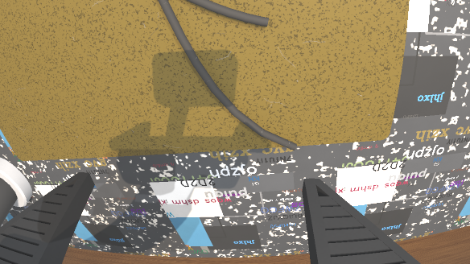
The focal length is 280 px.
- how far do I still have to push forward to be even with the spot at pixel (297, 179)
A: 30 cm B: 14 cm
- B
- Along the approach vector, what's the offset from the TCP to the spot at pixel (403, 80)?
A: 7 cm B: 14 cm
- B
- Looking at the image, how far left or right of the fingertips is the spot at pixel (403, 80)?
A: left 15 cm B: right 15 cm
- B
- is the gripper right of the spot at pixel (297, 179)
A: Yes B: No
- B
